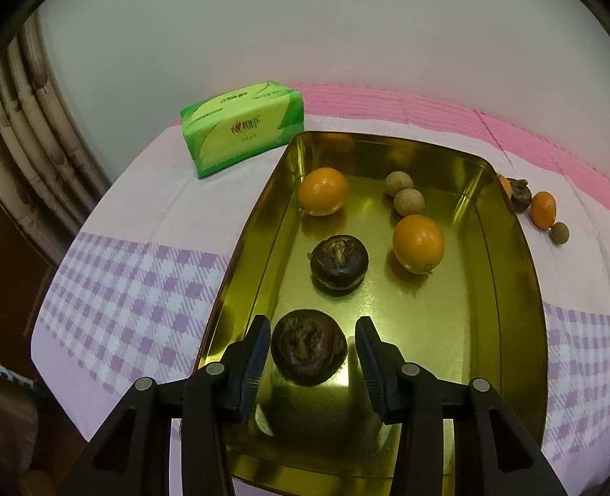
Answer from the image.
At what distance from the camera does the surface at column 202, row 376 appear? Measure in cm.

About 7 cm.

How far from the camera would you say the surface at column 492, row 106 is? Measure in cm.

It's roughly 31 cm from the lens.

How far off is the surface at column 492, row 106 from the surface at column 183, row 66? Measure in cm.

approx 65 cm

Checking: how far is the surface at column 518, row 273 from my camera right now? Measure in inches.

Around 5 in.

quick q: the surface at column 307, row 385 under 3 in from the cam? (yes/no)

no

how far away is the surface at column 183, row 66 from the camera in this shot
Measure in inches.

The surface at column 183, row 66 sits about 15 in away.

